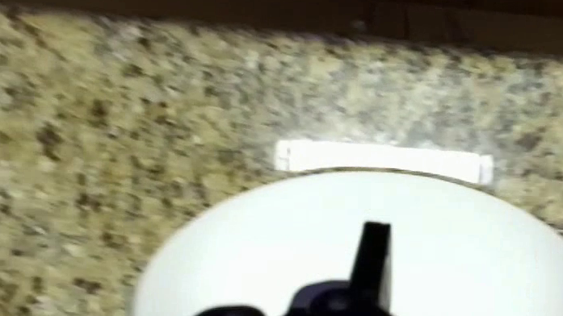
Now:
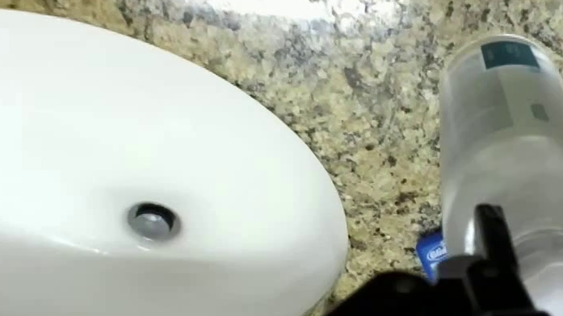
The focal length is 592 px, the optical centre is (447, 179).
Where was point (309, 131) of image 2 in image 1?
out of view
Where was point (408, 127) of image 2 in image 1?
out of view
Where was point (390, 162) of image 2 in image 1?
out of view
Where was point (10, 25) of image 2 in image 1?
[389, 185]
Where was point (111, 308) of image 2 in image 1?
out of view
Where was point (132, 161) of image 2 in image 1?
[444, 295]
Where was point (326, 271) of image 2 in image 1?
out of view
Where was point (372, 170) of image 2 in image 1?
out of view
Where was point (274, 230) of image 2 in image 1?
out of view
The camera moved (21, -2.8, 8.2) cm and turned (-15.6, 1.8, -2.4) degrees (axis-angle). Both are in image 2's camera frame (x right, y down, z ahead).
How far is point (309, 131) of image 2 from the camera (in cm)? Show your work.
In image 1: out of view, so can't triangulate
Depth by eye ≈ 42.0 cm
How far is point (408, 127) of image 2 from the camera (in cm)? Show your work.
In image 1: out of view, so can't triangulate
Depth by eye ≈ 42.3 cm
